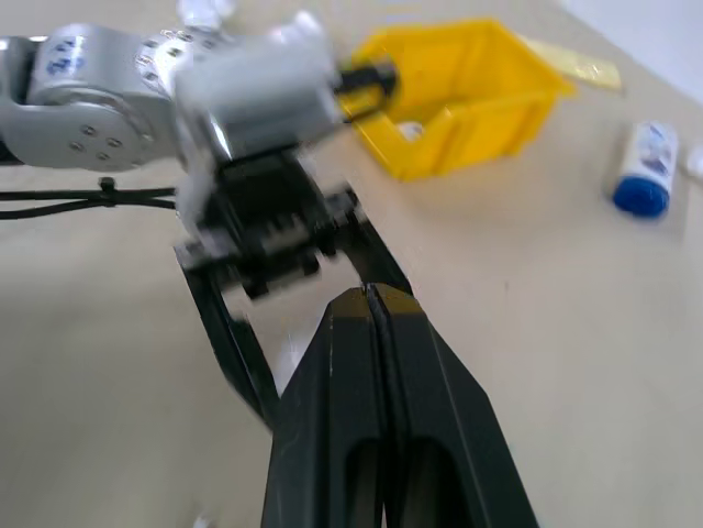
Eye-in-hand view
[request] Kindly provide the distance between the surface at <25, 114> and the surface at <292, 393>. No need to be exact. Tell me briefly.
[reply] Just about 19 centimeters.
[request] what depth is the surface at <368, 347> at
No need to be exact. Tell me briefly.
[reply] Roughly 7 centimeters.
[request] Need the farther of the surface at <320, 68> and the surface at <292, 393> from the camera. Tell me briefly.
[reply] The surface at <320, 68>, it's more distant.
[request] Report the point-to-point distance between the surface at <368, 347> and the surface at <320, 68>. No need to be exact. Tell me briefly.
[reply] They're about 12 centimeters apart.
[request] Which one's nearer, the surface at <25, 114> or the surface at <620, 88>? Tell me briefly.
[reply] Closer: the surface at <25, 114>
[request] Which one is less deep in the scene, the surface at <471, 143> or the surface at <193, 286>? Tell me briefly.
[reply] That's the surface at <193, 286>.
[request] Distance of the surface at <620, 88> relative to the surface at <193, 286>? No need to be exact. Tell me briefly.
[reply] My estimate is 58 centimeters.
